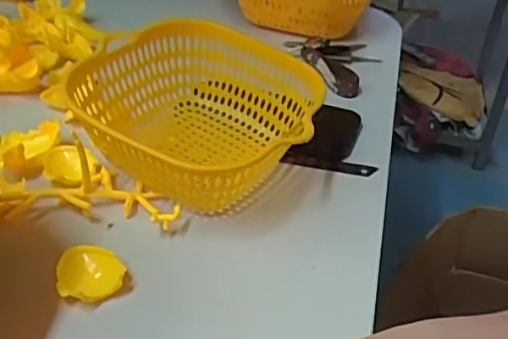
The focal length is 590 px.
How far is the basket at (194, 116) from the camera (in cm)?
45.1
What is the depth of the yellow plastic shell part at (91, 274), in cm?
36.3
